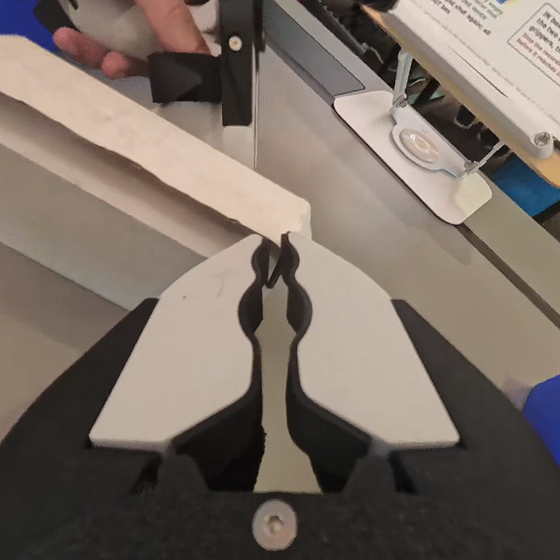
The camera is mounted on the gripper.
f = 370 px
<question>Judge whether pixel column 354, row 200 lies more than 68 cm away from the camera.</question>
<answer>No</answer>
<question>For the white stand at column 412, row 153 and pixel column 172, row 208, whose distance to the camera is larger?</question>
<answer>It's the white stand at column 412, row 153.</answer>
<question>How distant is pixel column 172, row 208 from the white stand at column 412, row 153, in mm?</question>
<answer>Around 419 mm, point to point.</answer>
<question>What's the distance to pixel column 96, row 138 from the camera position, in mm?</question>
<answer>Looks like 138 mm.</answer>
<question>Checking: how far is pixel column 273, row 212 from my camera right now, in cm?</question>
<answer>Looks like 14.9 cm.</answer>
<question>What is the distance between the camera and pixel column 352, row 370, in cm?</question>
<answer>7.6 cm, roughly.</answer>
